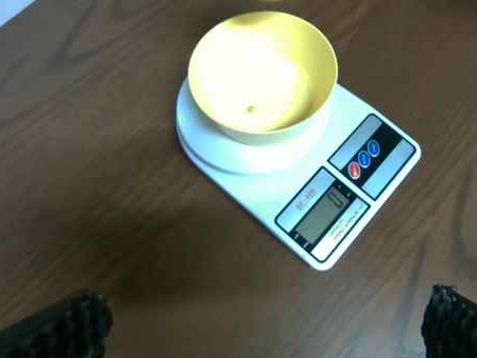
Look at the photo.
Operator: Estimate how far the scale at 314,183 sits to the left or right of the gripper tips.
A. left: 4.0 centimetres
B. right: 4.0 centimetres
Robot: B
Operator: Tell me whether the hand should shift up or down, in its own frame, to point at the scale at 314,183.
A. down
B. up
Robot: A
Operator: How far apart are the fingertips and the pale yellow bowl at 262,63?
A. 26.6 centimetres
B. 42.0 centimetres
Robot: A
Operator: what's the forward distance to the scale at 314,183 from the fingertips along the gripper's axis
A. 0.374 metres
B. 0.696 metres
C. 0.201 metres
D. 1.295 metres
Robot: C
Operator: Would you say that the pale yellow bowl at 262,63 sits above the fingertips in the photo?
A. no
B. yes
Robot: B
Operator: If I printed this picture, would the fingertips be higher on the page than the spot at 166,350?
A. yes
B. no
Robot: A
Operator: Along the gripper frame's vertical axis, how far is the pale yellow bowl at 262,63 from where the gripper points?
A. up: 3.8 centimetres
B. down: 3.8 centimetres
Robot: A
